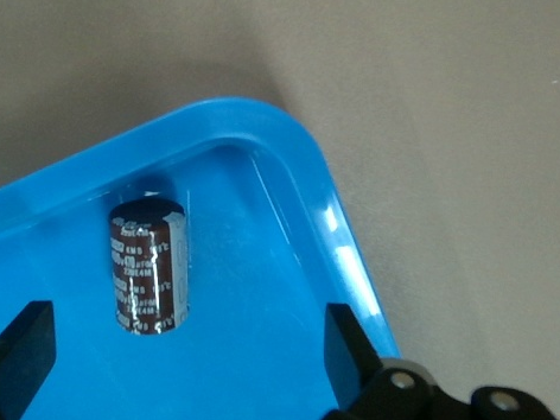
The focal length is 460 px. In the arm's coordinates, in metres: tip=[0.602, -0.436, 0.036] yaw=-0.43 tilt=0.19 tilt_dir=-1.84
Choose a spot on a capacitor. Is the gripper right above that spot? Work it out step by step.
Capacitor: at (150, 267)
Where the gripper would land: (190, 297)
Offset right in the picture: about -0.014 m
Offset up in the picture: about 0.019 m
Picture right, in the arm's axes = (cos(yaw), sin(yaw)) = (cos(-0.43), sin(-0.43)) = (0.909, -0.417)
Picture up, in the arm's axes = (-sin(yaw), cos(yaw)) = (0.417, 0.909)
Move = offset right * picture right + offset up * picture up = -0.014 * (0.909, -0.417) + 0.019 * (0.417, 0.909) = (-0.005, 0.023) m
New position = tip + move = (0.602, -0.436) + (-0.005, 0.023) = (0.597, -0.413) m
Length of the move = sqrt((-0.005)^2 + 0.023^2) = 0.024 m
Lined up (within 0.02 m)? 0.024 >= 0.02, so no
